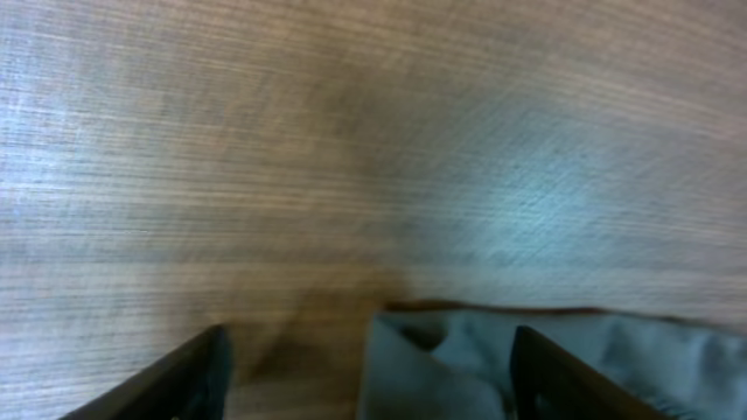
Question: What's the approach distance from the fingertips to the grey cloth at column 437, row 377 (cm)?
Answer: 1.1 cm

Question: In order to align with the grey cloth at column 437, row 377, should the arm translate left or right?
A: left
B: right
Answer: B

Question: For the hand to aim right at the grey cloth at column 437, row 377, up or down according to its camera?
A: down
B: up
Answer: A

